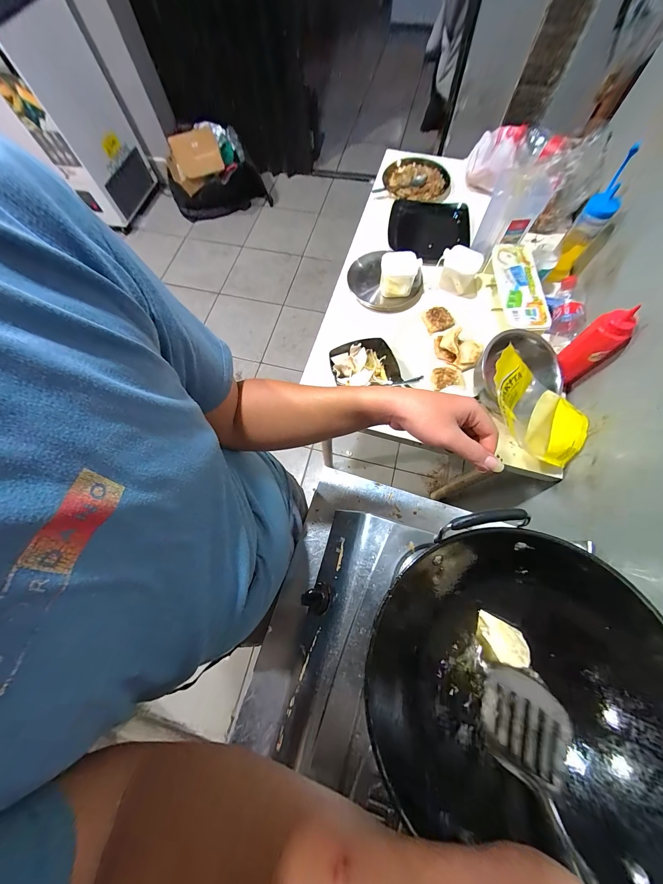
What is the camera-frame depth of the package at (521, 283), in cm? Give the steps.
Edge pixels: (507, 244), (532, 330)
True span across the view ≈ 21.0 cm
Span in pixels = √((532 − 507)² + (330 − 244)²) = 90 px
Focal length ≈ 290 px
Distance from the camera = focal length × true span ÷ span in pixels = 290 × 21.0 ÷ 90 = 67.7 cm
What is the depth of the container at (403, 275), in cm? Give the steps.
Edge pixels: (400, 251), (400, 298)
True span across the view ≈ 11.9 cm
Span in pixels = 298 − 251 = 47 px
Distance from the camera = focal length × true span ÷ span in pixels = 290 × 11.9 ÷ 47 = 73.4 cm
